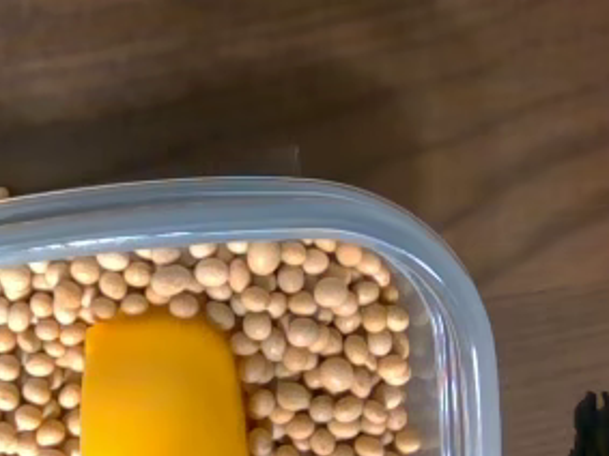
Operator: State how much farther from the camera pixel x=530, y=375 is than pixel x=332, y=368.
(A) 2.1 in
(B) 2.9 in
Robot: B
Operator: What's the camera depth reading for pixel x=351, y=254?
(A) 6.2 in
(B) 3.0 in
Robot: A
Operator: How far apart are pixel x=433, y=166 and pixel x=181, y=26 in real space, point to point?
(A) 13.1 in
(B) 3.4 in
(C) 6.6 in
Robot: B
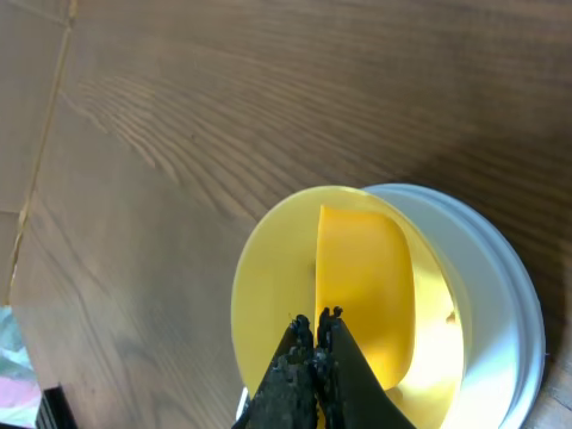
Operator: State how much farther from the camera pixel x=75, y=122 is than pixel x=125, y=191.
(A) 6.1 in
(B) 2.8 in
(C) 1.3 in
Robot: A
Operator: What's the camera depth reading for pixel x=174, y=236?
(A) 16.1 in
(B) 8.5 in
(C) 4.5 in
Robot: A
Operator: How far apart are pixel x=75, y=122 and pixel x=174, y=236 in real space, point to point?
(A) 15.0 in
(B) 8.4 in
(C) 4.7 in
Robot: A
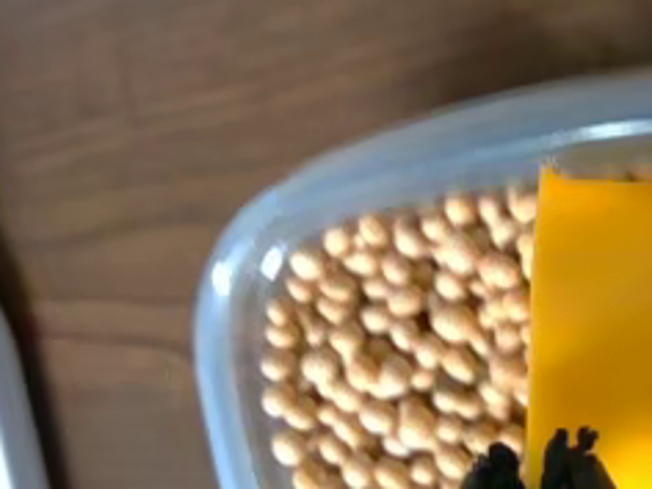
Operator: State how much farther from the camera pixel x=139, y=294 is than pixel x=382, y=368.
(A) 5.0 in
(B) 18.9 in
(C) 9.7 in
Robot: A
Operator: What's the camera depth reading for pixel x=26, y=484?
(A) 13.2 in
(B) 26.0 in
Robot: A
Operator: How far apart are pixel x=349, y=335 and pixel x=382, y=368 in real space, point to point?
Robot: 0.4 in.
